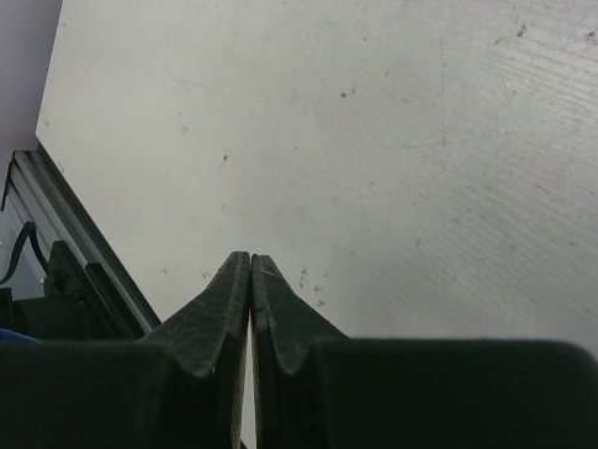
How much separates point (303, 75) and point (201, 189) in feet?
0.365

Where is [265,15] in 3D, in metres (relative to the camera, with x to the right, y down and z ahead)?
(-0.020, -0.125, 0.283)

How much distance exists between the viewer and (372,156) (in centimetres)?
23.6

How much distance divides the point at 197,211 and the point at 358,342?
0.308 m

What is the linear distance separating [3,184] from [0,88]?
13.4cm

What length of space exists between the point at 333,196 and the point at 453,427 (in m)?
0.223

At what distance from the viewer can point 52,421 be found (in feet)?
0.097

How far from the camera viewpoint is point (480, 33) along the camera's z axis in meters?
0.200

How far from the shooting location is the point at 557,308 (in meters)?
0.184

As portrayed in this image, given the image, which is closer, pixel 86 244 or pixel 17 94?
pixel 86 244

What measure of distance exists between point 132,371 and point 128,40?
42.3 cm

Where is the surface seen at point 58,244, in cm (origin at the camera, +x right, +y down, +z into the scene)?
(-24.4, 2.1, 47.5)

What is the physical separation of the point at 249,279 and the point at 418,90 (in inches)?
5.50

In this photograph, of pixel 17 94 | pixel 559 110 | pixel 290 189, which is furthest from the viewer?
pixel 17 94

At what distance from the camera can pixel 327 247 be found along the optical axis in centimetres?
25.6

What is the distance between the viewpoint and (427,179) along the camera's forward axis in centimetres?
21.7

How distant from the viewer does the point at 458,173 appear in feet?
0.681

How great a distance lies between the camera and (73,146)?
477mm

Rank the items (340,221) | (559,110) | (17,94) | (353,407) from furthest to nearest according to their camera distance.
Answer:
(17,94), (340,221), (559,110), (353,407)

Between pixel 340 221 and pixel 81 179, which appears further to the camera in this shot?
pixel 81 179

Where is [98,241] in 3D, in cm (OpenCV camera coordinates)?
(-19.1, 1.6, 44.7)

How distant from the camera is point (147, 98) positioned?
0.376m
